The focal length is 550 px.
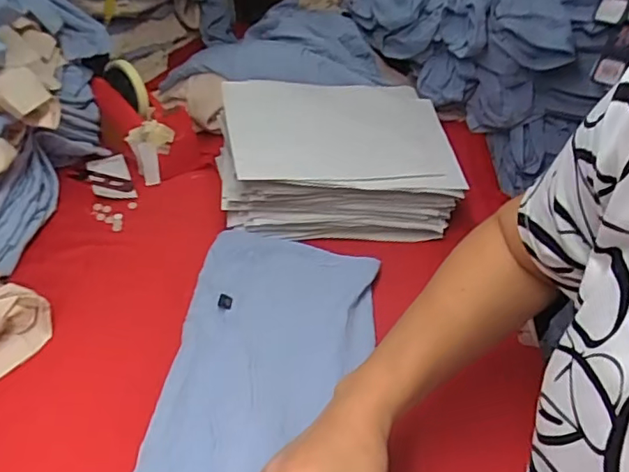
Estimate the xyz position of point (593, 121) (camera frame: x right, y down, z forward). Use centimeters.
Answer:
(14.6, -6.0, 28.8)

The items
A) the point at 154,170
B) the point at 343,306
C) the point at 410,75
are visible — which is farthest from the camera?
the point at 410,75

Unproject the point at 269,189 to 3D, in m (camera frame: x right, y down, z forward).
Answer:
(-0.051, -0.052, 0.616)

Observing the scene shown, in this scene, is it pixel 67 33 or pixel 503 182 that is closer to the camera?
pixel 67 33

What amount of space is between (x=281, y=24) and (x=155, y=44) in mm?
386

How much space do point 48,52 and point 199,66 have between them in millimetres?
201

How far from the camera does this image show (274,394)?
484 mm

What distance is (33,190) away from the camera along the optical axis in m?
0.66

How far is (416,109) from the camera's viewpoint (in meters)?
0.74

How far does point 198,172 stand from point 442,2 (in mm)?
418

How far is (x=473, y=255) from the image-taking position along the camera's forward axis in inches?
16.52

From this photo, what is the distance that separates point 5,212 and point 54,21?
0.949 ft

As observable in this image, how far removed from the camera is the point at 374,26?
0.83m

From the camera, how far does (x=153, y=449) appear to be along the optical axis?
16.95 inches

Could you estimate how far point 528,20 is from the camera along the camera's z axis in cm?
76.3

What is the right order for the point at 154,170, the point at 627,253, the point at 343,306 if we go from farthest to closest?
the point at 154,170 → the point at 343,306 → the point at 627,253

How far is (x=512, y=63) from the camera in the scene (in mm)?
814

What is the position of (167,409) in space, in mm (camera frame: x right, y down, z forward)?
(-124, 146, 459)

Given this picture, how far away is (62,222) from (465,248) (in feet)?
1.62

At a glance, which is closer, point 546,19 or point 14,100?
point 14,100

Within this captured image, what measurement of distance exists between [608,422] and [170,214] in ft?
1.88

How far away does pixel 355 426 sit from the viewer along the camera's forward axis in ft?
1.12

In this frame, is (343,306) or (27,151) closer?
(343,306)
